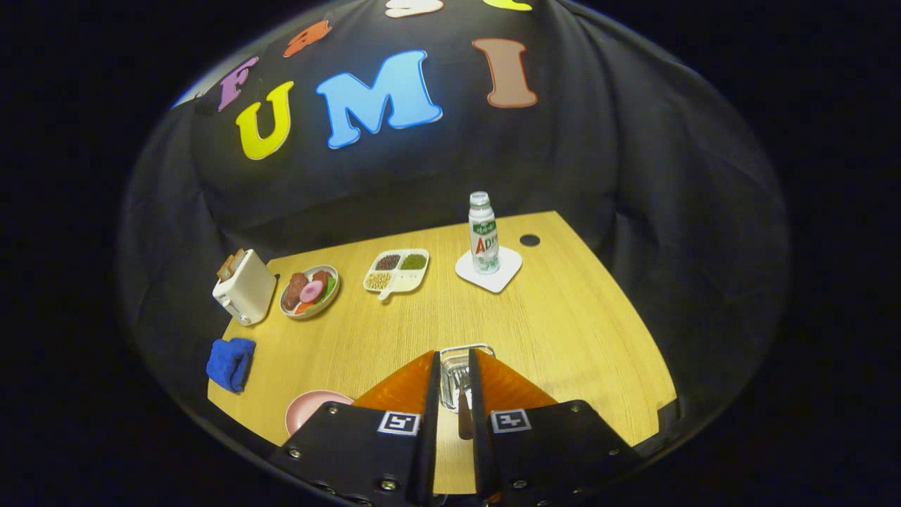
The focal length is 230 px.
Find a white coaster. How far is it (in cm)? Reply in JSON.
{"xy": [508, 276], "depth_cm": 50.6}
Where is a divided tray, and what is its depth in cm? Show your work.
Position in the image: (396, 271)
Edge pixels: (363, 282), (428, 261)
Span in the image = √((428 − 363)² + (282 − 261)²) = 68 px
Actual span ≈ 17.7 cm
Depth = focal length × actual span ÷ span in the image = 230 × 17.7 ÷ 68 = 59.9 cm
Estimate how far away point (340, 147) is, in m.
0.568
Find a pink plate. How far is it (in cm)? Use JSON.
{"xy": [304, 408], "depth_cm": 25.9}
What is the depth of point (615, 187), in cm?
68.7
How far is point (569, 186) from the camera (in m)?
0.695
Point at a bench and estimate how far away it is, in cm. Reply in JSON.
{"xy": [563, 331], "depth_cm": 37.2}
